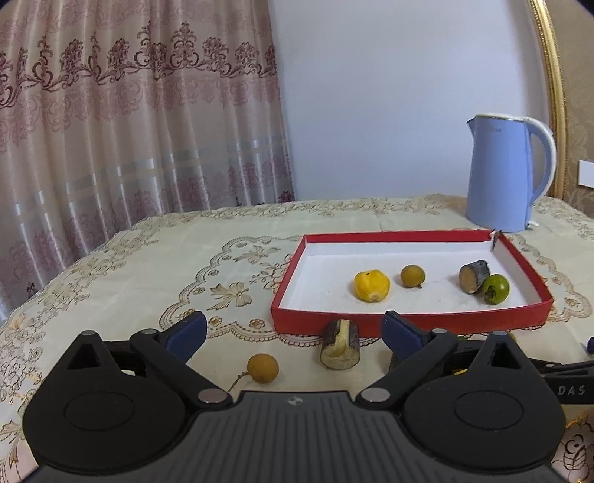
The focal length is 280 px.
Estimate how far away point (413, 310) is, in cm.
28.6
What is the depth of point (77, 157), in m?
0.641
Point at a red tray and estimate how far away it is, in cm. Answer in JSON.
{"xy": [314, 294], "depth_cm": 33.9}
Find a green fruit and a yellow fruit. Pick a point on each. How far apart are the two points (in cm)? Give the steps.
Green fruit: at (496, 287), depth ≈ 25.4 cm
Yellow fruit: at (372, 285), depth ≈ 30.4 cm
Gap across the image ≈ 14.2 cm
Depth gap = 30.4 - 25.4 = 5.0 cm
Total distance = √(gap across the image² + depth gap²) = √(14.2² + 5.0²) = 15.1 cm
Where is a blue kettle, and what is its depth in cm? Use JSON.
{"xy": [502, 193], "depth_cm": 42.3}
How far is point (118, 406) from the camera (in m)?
0.049
